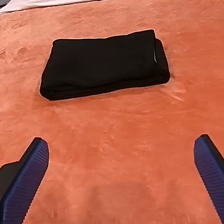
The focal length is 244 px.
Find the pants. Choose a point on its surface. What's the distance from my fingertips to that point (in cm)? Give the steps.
Where the fingertips would meet: at (123, 143), depth ≈ 12.9 cm
Pants: at (104, 63), depth ≈ 60.8 cm
Forward = object depth - fingertip depth = 60.8 - 12.9 = 47.9 cm
Right of the fingertips ≈ -4.3 cm
Down from the fingertips ≈ -6.7 cm
Straight-line distance = √(forward² + right² + down²) = √(47.9² + (-4.3)² + (-6.7)²) = 48.6 cm
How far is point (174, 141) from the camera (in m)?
0.420
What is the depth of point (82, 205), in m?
0.340
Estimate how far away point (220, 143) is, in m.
0.399
